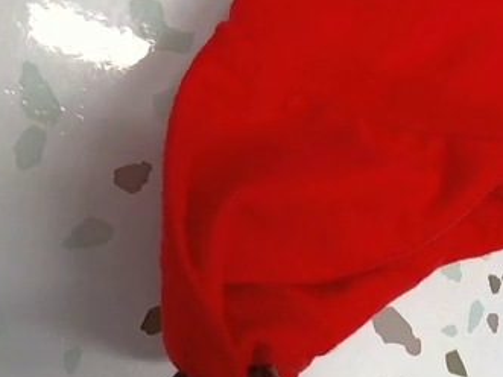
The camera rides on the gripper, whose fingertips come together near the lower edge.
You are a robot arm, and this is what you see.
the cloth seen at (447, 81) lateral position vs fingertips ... right by 2.7 in
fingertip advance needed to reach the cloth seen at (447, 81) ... 3.7 in
